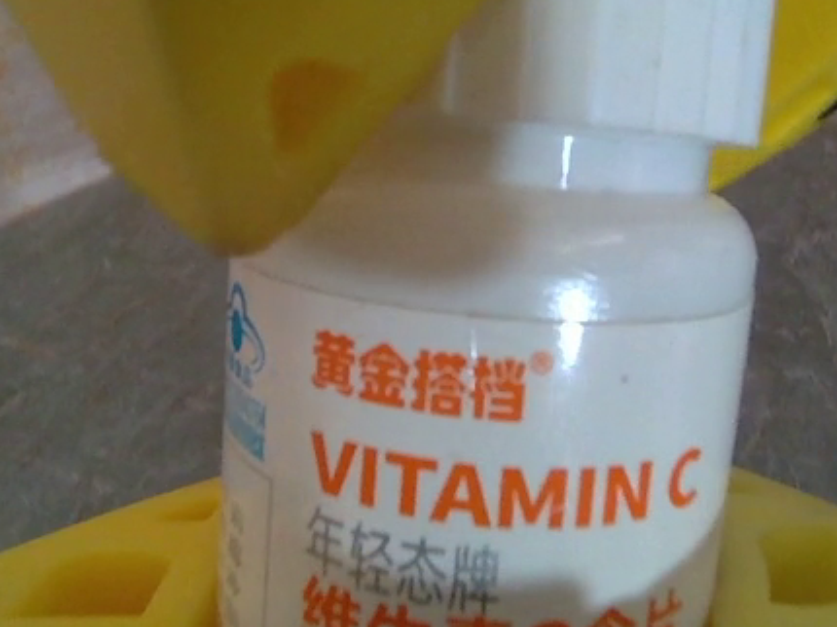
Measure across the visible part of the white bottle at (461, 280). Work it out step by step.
Physical size ≈ 4.1 cm
Opposite edges: (234, 264), (753, 301)
Apparent size = sqrt((753 - 234)^2 + (301 - 264)^2) = 520 px
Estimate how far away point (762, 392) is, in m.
0.295
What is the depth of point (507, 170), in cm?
5.3
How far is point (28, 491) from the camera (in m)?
0.268
